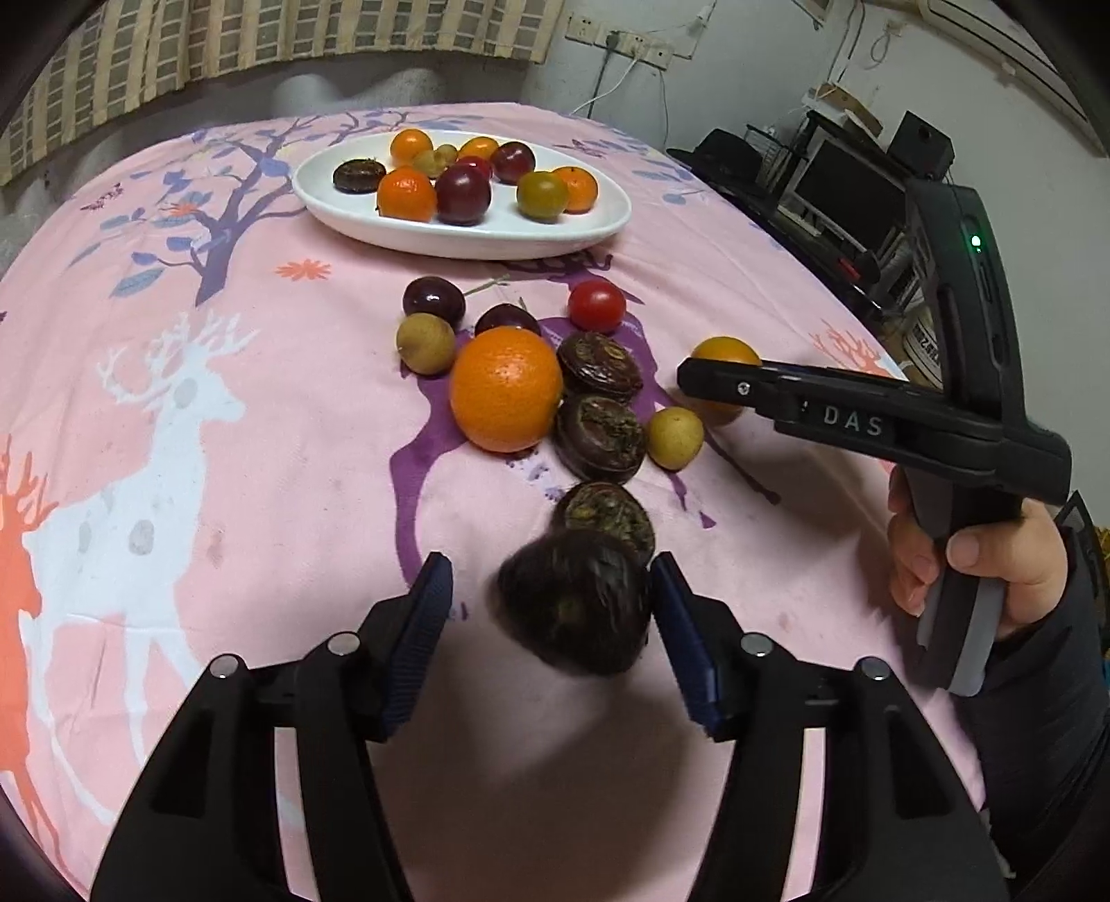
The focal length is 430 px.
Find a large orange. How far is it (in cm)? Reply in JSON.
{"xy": [505, 389], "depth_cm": 13.8}
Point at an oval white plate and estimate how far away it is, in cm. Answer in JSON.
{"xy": [479, 240], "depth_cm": 20.0}
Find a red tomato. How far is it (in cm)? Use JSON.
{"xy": [597, 306], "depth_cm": 21.3}
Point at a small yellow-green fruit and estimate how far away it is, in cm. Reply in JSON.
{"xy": [675, 438], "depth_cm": 16.7}
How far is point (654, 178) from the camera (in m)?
0.435
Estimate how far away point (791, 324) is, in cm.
30.3
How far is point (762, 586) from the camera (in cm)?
15.8
